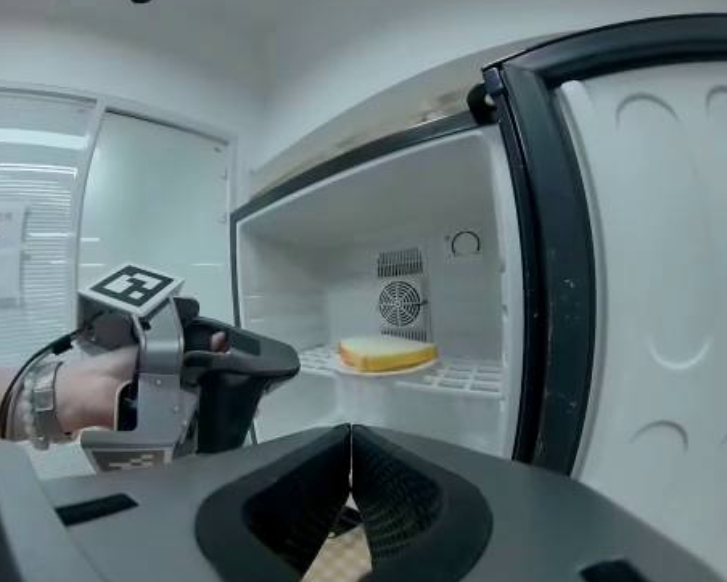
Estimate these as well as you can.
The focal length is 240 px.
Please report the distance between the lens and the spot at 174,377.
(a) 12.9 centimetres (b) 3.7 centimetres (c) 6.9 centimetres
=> (a)
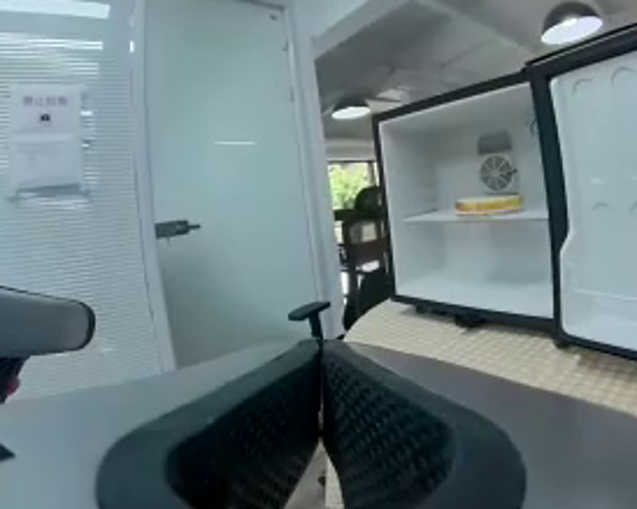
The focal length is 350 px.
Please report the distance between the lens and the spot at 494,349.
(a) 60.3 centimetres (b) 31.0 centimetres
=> (a)
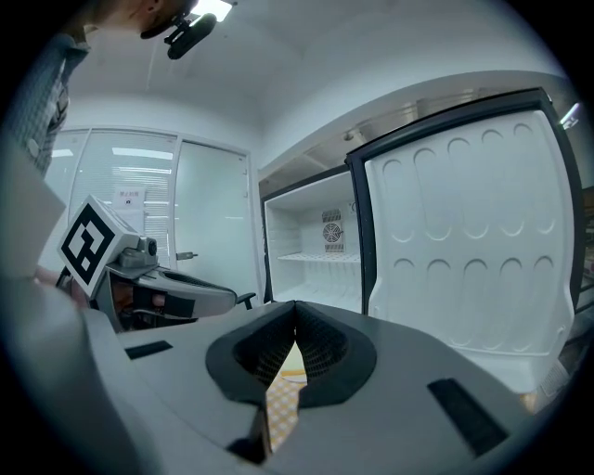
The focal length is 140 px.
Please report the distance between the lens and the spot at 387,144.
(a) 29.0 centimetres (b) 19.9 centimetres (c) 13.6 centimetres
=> (b)
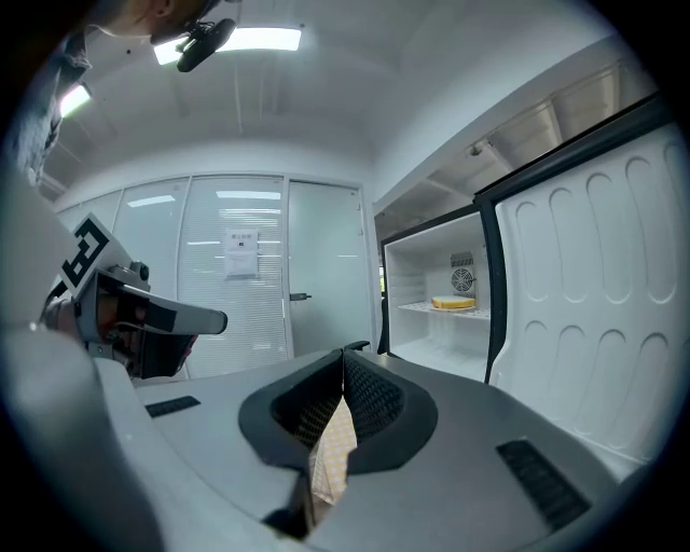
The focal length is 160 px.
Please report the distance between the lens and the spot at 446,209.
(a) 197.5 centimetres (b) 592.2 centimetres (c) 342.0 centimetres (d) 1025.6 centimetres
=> (c)
